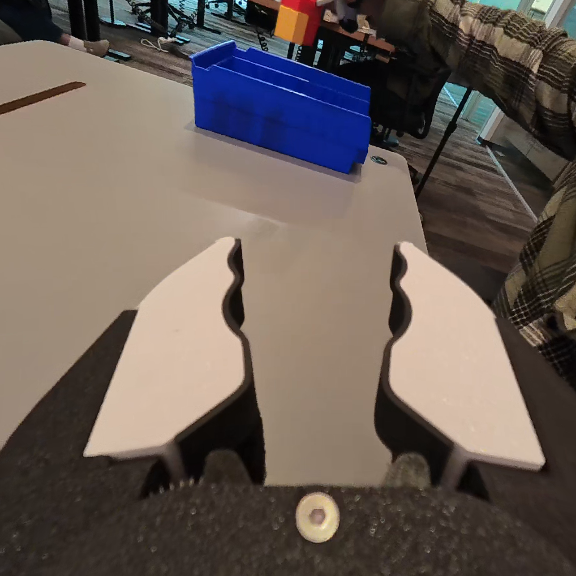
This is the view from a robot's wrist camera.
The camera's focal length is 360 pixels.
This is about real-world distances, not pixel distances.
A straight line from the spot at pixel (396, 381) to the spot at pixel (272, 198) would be 44cm long.
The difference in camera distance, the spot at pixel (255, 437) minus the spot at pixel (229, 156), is -30cm.
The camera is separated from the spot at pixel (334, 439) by 26cm.
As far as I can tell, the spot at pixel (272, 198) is 48cm from the camera.
